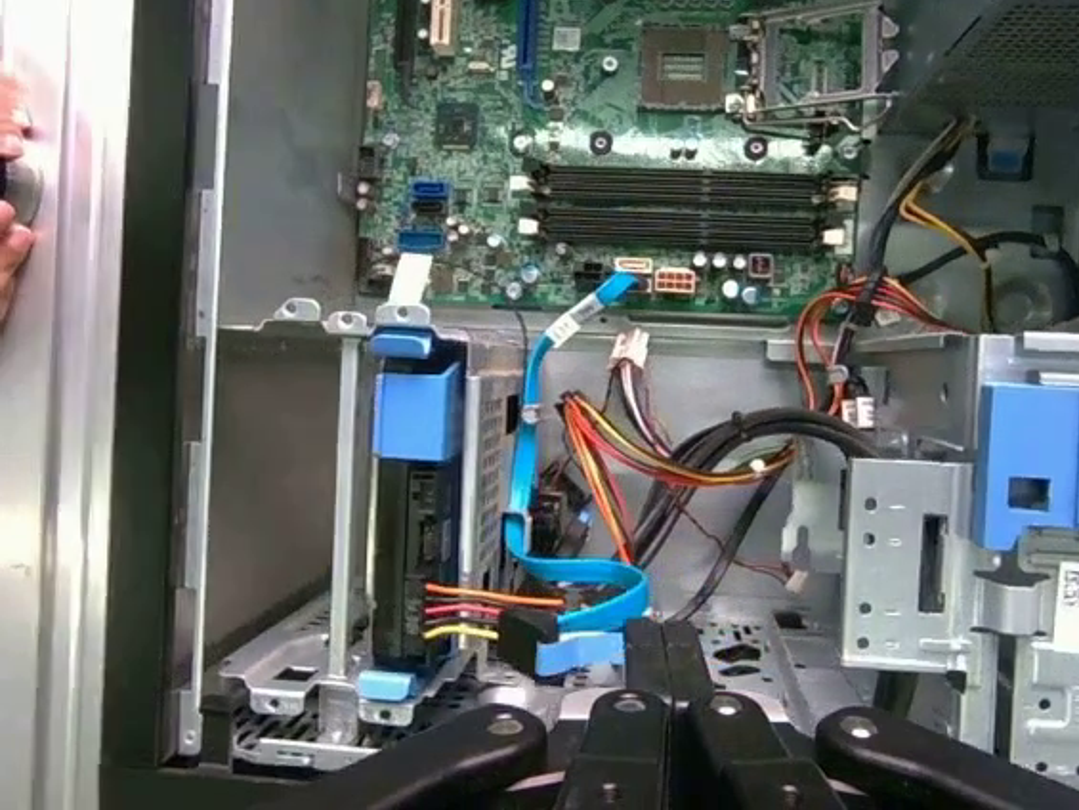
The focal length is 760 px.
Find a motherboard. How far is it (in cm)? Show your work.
Location: (625, 83)
Opposite edges: (367, 96), (880, 105)
Span in pixels = √((880 − 367)² + (105 − 96)²) = 513 px
Real span ≈ 24.4 cm
Depth = focal length × real span / span in pixels = 760 × 24.4 / 513 = 36.1 cm
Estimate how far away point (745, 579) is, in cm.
37.5
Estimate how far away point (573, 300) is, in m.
0.370
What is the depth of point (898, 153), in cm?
36.6
